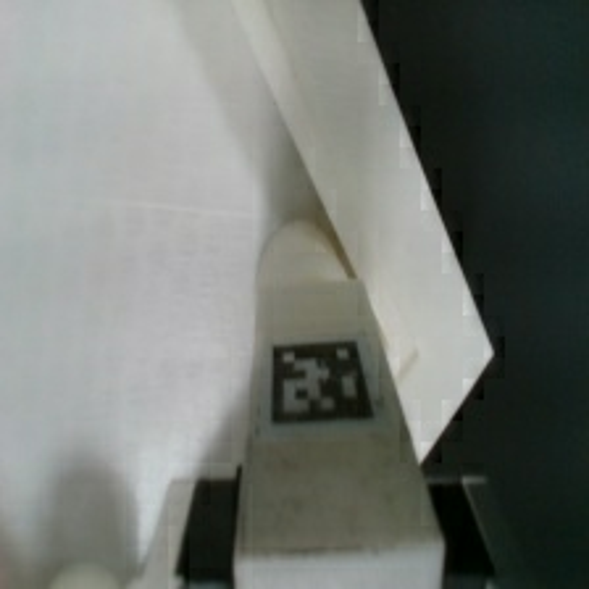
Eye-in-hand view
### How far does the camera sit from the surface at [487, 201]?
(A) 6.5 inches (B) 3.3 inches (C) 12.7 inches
(A)

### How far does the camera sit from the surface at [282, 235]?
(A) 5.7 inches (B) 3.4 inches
(A)

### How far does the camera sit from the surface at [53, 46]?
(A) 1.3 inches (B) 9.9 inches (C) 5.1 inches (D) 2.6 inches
(C)

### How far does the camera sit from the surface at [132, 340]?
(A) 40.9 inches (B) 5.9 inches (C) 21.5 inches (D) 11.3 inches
(B)

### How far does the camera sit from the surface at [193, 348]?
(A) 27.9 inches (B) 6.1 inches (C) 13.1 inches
(B)

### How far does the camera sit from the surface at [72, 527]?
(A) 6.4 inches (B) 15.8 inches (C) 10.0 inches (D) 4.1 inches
(A)

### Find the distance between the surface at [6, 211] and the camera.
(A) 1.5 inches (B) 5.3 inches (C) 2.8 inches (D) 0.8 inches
(B)

